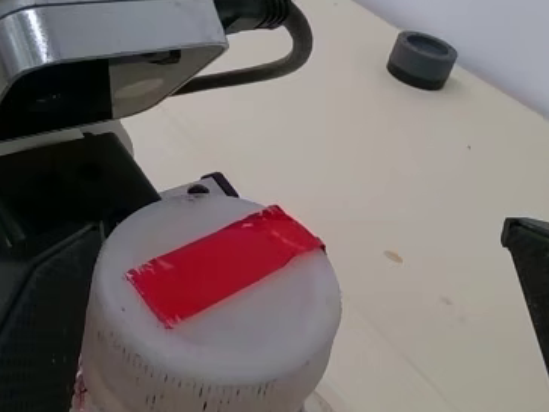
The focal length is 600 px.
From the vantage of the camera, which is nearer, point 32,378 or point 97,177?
point 32,378

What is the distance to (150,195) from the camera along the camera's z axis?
0.479 feet

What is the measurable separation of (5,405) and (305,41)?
0.123m

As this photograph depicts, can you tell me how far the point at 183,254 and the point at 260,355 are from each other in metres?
0.023

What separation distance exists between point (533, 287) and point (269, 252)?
0.143 feet

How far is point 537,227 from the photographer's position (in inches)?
3.85

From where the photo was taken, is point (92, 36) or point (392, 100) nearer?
point (92, 36)

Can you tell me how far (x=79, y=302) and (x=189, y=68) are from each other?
0.048 m

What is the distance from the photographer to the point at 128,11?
9.3 centimetres

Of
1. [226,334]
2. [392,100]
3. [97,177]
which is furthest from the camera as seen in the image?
[392,100]

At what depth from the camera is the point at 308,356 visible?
9.3 centimetres

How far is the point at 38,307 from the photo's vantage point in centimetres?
7.3

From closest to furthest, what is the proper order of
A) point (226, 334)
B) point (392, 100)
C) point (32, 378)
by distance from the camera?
1. point (32, 378)
2. point (226, 334)
3. point (392, 100)

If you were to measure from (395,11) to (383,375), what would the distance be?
53.6cm

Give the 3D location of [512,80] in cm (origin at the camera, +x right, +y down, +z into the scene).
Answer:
(25.4, -13.4, 64.4)

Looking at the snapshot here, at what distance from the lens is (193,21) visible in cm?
10.0

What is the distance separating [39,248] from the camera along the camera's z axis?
80 millimetres

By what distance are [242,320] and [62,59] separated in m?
0.048

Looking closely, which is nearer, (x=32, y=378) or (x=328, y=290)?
(x=32, y=378)

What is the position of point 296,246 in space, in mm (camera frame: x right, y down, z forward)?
(4, 7, 108)

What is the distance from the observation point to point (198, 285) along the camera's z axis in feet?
0.320

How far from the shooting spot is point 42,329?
0.074 meters

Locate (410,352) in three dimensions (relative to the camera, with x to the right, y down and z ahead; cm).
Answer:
(7.2, 7.8, 32.1)
